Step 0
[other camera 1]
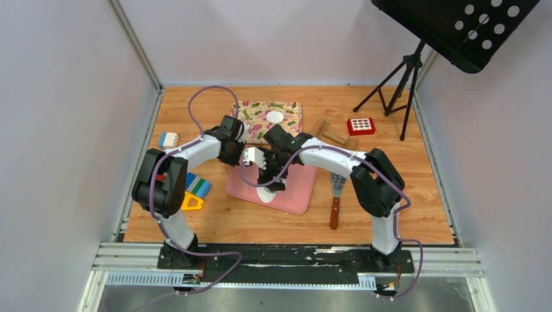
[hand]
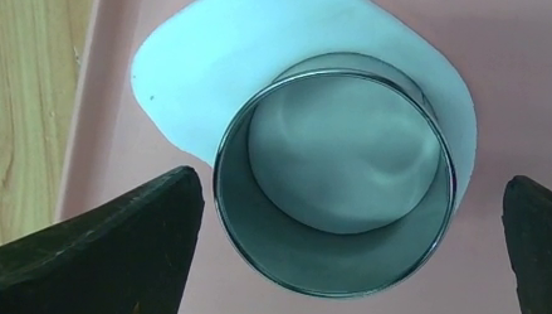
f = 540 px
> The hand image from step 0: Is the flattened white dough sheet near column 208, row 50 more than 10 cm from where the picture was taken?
Yes
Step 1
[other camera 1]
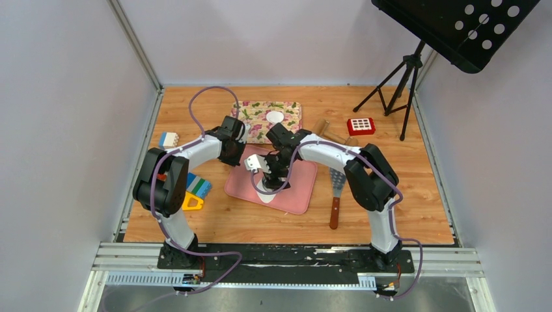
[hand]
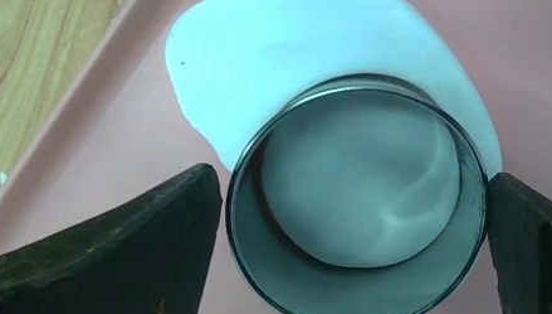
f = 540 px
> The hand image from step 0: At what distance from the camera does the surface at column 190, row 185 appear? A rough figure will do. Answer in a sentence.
The distance between the lens and the surface at column 190, row 185 is 14 cm.
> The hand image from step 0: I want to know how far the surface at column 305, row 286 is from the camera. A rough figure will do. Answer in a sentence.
The z-distance from the camera to the surface at column 305, row 286 is 17 cm.
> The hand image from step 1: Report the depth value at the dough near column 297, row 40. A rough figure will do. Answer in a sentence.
The camera depth at the dough near column 297, row 40 is 17 cm.
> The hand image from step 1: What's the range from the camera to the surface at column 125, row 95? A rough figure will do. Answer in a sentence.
The surface at column 125, row 95 has a depth from the camera of 18 cm.
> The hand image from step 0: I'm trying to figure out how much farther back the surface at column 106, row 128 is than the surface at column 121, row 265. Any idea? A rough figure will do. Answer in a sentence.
Relative to the camera, the surface at column 106, row 128 is deeper than the surface at column 121, row 265 by 9 cm.
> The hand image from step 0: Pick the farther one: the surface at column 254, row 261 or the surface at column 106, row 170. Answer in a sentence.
Between the surface at column 254, row 261 and the surface at column 106, row 170, the object deeper in the scene is the surface at column 106, row 170.
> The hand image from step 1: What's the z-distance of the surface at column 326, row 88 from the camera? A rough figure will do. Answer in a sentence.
The range from the camera to the surface at column 326, row 88 is 16 cm.
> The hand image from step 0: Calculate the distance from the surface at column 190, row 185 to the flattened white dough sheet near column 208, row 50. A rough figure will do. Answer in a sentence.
A string stretched from the surface at column 190, row 185 to the flattened white dough sheet near column 208, row 50 would measure 6 cm.
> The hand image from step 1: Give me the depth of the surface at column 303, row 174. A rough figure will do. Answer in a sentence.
The range from the camera to the surface at column 303, row 174 is 18 cm.
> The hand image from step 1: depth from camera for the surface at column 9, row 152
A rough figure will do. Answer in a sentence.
Measured from the camera, the surface at column 9, row 152 is 20 cm away.
